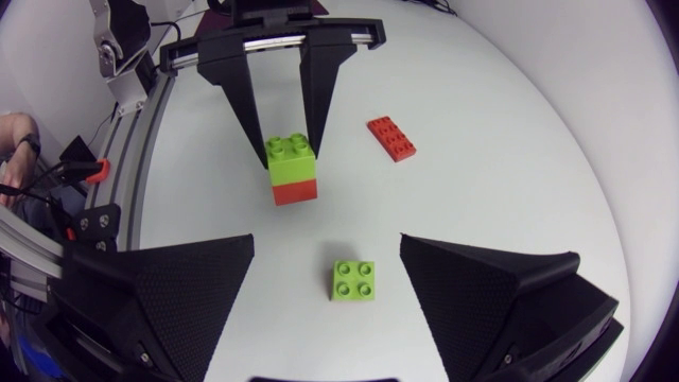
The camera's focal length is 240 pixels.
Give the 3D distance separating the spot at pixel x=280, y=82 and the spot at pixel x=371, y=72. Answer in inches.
6.0

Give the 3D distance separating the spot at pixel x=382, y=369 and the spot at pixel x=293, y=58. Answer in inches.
17.9

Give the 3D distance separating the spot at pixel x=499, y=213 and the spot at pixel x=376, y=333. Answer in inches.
8.1

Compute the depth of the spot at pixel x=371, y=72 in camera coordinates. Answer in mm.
375

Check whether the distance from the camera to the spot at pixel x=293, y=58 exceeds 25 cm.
yes

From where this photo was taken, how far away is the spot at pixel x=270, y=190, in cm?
24.8

